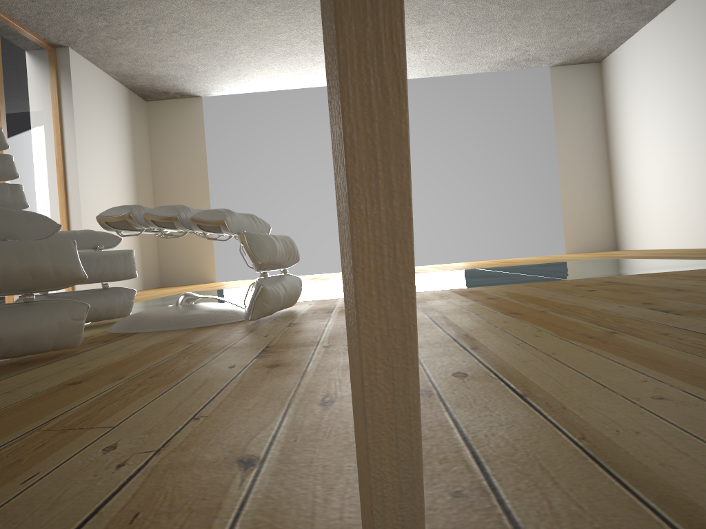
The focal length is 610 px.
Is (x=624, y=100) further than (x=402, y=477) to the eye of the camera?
Yes

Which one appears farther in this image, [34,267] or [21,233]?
[21,233]

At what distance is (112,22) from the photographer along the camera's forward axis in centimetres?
545

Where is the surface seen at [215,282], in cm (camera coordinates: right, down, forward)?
(-179, 48, 795)

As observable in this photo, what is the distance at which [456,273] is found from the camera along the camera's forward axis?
4624 mm

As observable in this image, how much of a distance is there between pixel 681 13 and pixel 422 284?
4.41m

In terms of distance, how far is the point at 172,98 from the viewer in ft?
26.2

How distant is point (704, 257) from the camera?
4065mm

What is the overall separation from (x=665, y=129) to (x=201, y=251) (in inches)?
222

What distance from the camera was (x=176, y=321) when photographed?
6.71ft

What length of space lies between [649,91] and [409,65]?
2702 mm

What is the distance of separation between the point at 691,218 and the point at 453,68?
3.30m

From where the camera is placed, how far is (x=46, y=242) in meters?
1.55

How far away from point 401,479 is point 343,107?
182 mm

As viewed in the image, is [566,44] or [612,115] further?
[612,115]

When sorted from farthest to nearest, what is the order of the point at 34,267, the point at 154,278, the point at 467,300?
the point at 154,278 > the point at 467,300 > the point at 34,267

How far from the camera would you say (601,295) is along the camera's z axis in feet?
6.53

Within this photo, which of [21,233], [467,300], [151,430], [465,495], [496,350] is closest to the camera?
[465,495]

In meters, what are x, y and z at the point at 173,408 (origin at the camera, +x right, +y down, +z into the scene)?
(-0.25, 0.23, 0.86)

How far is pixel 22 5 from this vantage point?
4.98m

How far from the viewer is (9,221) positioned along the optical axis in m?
1.57

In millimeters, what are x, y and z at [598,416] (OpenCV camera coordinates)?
(264, 183, 657)

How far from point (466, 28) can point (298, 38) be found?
5.70ft
